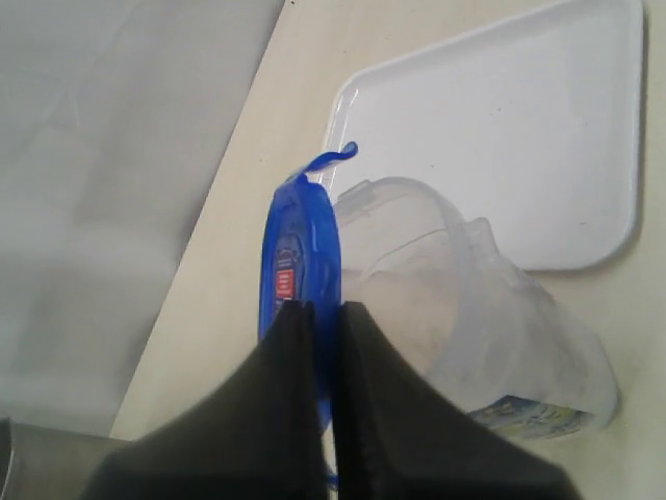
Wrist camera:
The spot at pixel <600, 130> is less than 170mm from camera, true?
Nope
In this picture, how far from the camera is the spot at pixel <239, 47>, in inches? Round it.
Maybe 25in.
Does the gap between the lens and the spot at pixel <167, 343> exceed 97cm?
Nope
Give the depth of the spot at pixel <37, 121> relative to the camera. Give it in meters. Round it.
The depth is 0.49m.
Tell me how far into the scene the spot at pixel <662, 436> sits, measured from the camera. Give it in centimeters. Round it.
23cm or so.
